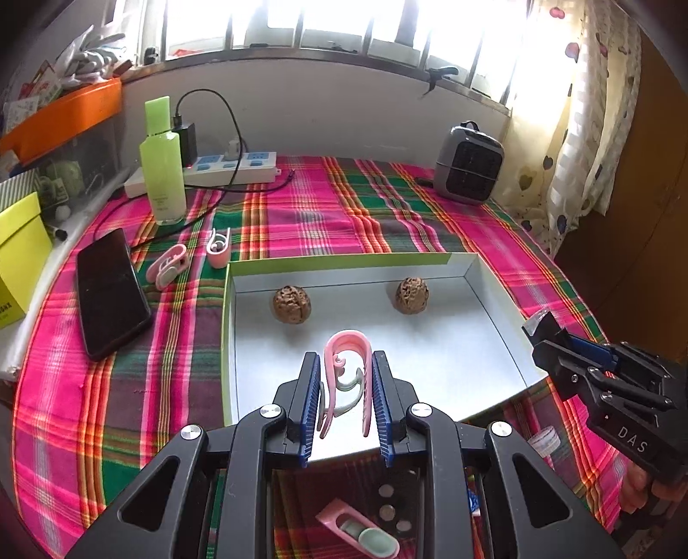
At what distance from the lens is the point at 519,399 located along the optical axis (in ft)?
0.594

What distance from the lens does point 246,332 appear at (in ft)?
0.621

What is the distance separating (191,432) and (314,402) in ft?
0.148

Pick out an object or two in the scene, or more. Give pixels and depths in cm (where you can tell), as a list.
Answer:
- green bottle (162, 163): 21.1 cm
- black phone (109, 292)
- pink clip (347, 366)

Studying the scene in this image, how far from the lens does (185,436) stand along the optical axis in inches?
2.34

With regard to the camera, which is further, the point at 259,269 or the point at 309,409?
the point at 259,269

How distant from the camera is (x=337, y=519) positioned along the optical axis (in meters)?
0.102

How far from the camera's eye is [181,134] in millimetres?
280

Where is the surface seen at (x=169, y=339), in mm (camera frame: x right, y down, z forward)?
(-137, 37, 173)

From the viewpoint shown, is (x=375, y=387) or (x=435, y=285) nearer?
(x=375, y=387)

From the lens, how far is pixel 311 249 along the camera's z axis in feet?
0.873

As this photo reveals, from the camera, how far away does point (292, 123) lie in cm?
45.9

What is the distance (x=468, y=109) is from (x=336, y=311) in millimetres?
634

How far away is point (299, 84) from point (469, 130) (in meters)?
0.334

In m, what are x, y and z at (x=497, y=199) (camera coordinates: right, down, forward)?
(0.443, -0.268, 0.637)

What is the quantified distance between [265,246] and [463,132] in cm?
34.9

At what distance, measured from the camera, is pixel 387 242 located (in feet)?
0.971

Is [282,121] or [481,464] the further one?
[282,121]
